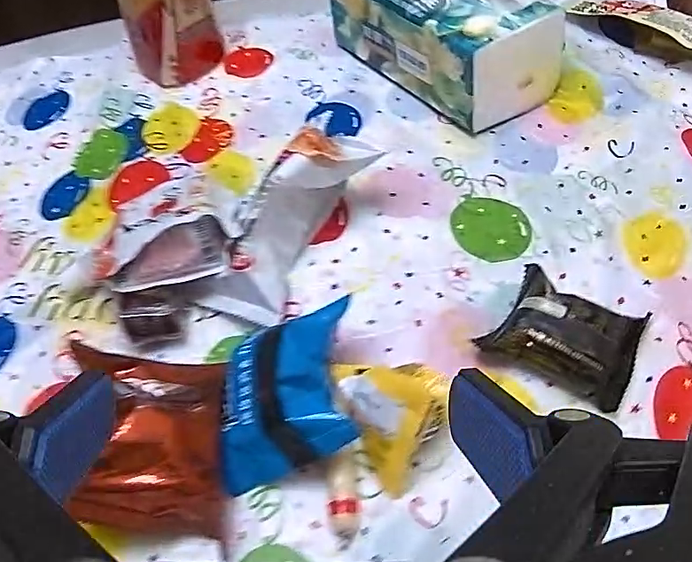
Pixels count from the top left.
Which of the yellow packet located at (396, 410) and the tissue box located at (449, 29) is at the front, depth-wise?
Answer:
The yellow packet is closer to the camera.
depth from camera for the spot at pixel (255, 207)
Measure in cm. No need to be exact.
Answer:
That's 33 cm.
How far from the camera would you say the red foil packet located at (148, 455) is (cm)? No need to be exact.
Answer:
About 26 cm.
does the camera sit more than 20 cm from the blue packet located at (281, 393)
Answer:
Yes
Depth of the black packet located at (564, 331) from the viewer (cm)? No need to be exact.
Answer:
Approximately 30 cm.
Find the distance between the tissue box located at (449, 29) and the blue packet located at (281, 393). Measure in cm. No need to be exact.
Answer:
Looks like 25 cm.
